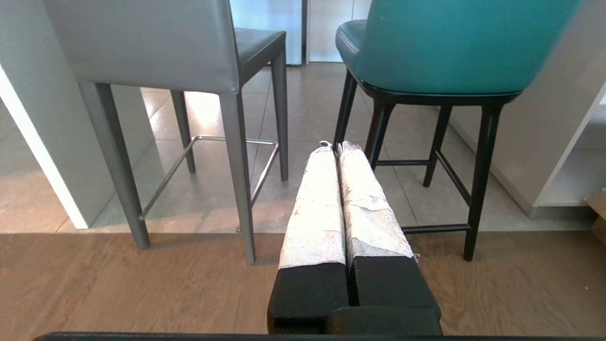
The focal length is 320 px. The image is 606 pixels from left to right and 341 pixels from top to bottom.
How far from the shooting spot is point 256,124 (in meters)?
1.690

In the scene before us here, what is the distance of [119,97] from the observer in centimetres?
122.0

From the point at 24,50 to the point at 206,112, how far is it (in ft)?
3.275

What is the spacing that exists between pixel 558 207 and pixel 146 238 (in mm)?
1419

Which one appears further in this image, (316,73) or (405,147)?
(316,73)

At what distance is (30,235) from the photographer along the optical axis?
1022mm

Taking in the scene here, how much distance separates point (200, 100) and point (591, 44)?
5.760 ft

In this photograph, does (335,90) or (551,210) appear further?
(335,90)

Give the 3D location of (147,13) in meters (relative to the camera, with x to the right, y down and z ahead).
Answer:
(-0.284, -0.287, 0.578)

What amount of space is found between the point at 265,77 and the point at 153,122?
0.881 meters

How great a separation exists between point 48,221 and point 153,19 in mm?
887

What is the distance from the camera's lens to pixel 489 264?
95.9cm

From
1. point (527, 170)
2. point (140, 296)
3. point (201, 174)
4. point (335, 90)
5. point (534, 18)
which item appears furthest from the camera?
point (335, 90)

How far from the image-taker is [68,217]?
42.68 inches

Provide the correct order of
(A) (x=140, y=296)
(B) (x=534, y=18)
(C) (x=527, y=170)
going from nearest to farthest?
(B) (x=534, y=18) → (A) (x=140, y=296) → (C) (x=527, y=170)

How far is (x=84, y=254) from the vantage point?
37.94 inches

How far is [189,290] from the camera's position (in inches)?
34.48

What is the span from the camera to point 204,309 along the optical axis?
2.733 ft

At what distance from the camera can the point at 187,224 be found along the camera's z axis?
1080 millimetres

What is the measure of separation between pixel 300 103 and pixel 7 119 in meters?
1.557

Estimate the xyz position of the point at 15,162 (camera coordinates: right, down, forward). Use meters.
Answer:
(-1.216, -0.033, 1.339)

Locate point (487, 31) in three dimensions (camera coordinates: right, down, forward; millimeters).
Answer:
(318, -239, 532)
